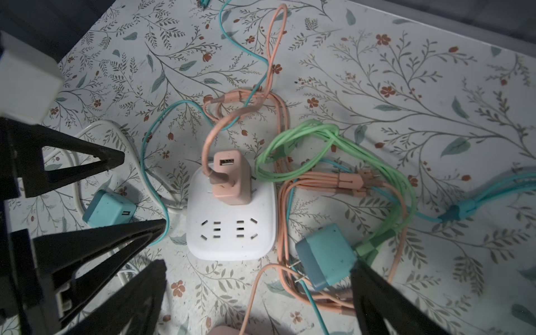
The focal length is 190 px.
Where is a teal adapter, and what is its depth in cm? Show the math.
Pixel: (328, 258)
Edge pixels: (304, 269), (349, 244)
Size in pixels = sqrt((349 - 304)^2 + (269 - 244)^2) = 51 px
Actual size: about 4.6 cm
Distance from the camera = focal length * actual size / size in pixels = 190 * 4.6 / 51 = 17.1 cm
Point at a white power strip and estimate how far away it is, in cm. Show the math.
Pixel: (229, 233)
Edge pixels: (187, 212), (276, 218)
Size in pixels = sqrt((276 - 187)^2 + (218 - 212)^2) = 89 px
Actual size: about 9.6 cm
Distance from the camera = focal length * actual size / size in pixels = 190 * 9.6 / 89 = 20.5 cm
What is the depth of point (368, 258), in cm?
17.7
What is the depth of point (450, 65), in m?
0.23
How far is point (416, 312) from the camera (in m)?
0.06
